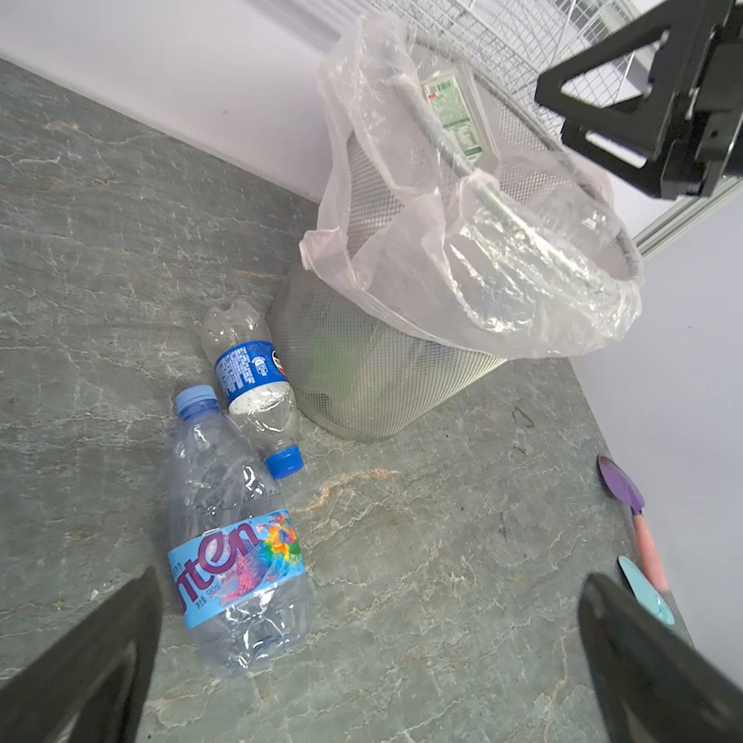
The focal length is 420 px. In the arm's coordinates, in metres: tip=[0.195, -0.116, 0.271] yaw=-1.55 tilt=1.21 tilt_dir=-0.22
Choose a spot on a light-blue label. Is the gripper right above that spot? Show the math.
Light-blue label: at (241, 558)
Spot straight below the gripper: (133, 685)
Gap right in the picture ≈ 0.043 m
Gap up in the picture ≈ 0.067 m
Picture right, in the arm's axes = (cos(yaw), sin(yaw)) = (cos(-1.55), sin(-1.55)) = (0.021, -1.000)
Picture up, in the arm's axes = (-sin(yaw), cos(yaw)) = (1.000, 0.021)
Move = gap right × picture right + gap up × picture up = 0.043 × (0.021, -1.000) + 0.067 × (1.000, 0.021) = (0.068, -0.042) m
New position = tip + move = (0.195, -0.116) + (0.068, -0.042) = (0.263, -0.158) m
Length of the move = √(0.068² + (-0.042)²) = 0.080 m
Lined up (within 0.02 m)? 0.080 ≥ 0.02, so no
